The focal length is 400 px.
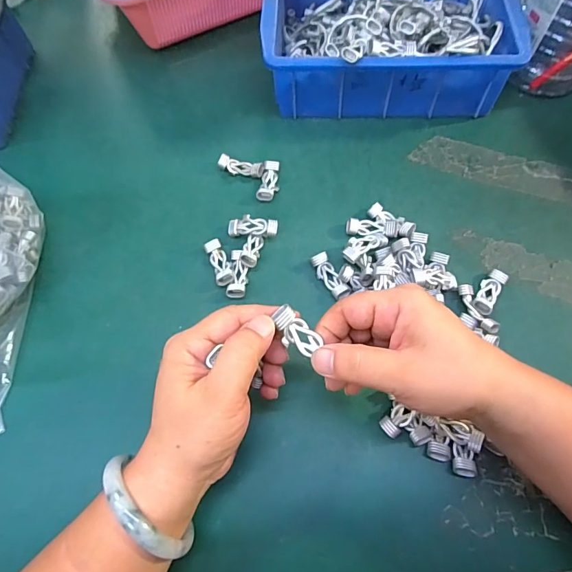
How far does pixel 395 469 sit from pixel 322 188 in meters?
0.25

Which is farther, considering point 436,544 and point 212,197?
point 212,197

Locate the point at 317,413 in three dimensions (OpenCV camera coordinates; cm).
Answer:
(2.4, 9.6, 30.6)

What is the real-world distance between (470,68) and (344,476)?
1.187ft

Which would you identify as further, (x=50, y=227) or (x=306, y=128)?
(x=306, y=128)

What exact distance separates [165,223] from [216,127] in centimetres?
12.5

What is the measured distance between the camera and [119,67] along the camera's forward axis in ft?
1.56

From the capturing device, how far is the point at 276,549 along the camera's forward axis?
0.27 m

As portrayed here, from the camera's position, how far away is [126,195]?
39.6 centimetres

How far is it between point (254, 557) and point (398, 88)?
0.41 metres

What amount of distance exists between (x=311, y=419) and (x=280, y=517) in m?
0.07

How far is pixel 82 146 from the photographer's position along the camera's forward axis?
426mm

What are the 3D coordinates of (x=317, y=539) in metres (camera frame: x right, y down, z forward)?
(0.021, 0.169, 0.272)

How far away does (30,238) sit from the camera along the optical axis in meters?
0.35

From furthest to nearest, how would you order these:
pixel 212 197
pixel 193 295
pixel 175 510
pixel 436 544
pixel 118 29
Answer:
1. pixel 118 29
2. pixel 212 197
3. pixel 193 295
4. pixel 436 544
5. pixel 175 510

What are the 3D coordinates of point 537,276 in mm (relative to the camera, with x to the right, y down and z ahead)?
(215, -9, 338)

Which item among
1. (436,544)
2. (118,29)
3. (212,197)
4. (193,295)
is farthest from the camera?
(118,29)

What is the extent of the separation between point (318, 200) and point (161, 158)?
6.55 inches

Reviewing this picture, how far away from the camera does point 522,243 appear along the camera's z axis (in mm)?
351

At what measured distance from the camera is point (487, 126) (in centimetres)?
41.0

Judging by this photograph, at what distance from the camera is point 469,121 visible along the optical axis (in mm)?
410

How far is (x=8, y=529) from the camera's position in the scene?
0.29m

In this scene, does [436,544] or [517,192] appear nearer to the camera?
[436,544]
